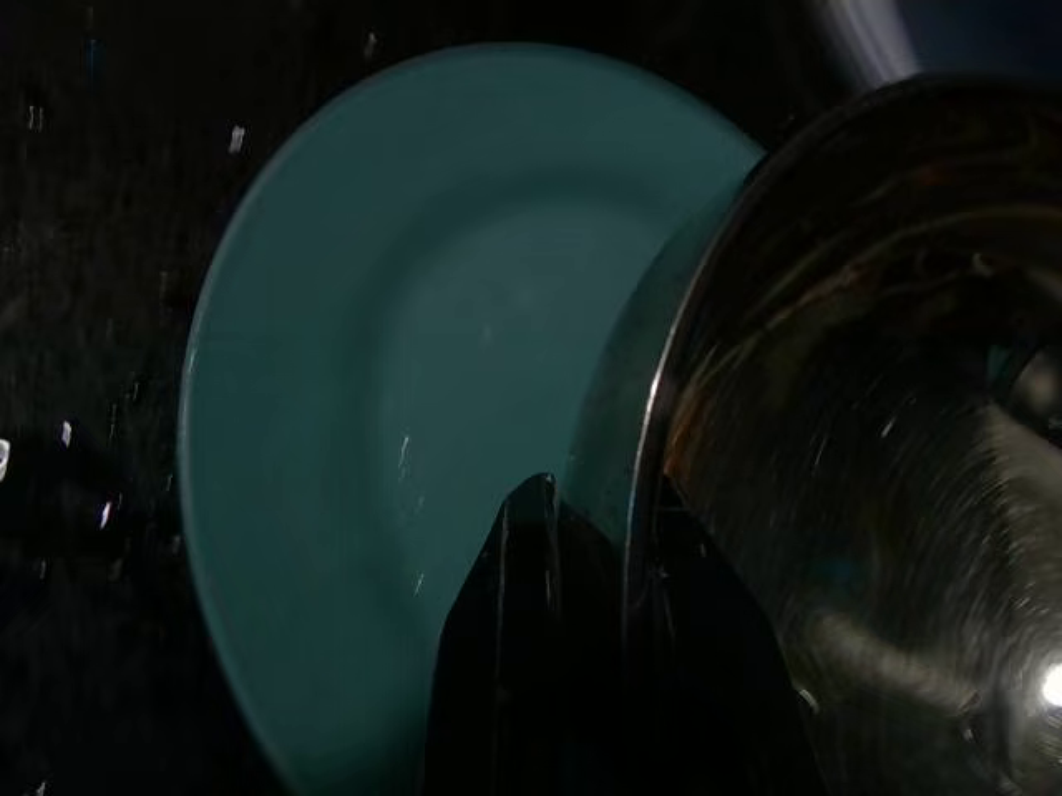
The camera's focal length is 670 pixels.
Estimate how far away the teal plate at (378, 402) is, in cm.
17.4
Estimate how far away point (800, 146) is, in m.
0.09
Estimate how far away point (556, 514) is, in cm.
8.7
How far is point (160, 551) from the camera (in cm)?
15.1
